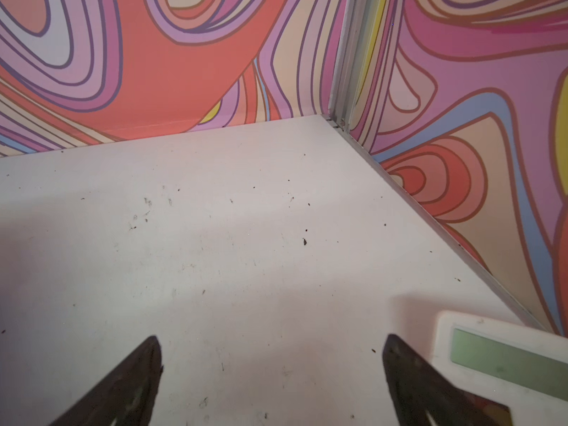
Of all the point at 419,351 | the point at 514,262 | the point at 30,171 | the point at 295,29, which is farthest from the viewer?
the point at 295,29

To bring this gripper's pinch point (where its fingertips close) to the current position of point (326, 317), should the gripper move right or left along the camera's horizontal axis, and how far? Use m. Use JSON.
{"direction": "right", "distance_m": 0.041}

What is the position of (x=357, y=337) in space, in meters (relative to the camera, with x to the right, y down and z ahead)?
(0.056, 0.090, 0.189)

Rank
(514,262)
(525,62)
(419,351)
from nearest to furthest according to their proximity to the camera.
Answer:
(419,351) → (525,62) → (514,262)

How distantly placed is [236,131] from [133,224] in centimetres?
22.4

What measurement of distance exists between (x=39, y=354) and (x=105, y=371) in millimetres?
55

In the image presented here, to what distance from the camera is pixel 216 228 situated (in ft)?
0.840

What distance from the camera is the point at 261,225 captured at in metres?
0.262

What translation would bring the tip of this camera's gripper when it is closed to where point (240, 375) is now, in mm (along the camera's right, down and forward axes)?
(-24, 56, 71)

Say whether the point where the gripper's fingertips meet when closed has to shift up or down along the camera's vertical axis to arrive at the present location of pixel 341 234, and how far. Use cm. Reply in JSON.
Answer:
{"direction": "up", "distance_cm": 2.8}

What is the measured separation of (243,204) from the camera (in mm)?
284

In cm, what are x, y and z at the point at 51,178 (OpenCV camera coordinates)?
(-31.2, -4.4, 29.8)

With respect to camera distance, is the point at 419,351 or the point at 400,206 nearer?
the point at 419,351

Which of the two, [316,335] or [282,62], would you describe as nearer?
[316,335]

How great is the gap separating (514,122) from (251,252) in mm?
279

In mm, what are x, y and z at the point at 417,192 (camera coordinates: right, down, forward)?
(199, -28, 374)

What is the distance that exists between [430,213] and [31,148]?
0.631m

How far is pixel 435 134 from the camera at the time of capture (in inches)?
12.77

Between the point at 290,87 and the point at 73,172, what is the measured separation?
0.373 metres

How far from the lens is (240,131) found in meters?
0.404

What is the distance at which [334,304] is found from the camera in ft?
0.674

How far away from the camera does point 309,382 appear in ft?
0.545

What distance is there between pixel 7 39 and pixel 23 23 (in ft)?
0.098

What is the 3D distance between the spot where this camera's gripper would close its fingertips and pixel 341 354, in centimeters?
11.0

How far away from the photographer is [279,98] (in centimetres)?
45.5

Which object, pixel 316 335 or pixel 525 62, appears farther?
pixel 525 62

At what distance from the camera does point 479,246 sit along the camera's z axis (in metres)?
0.301
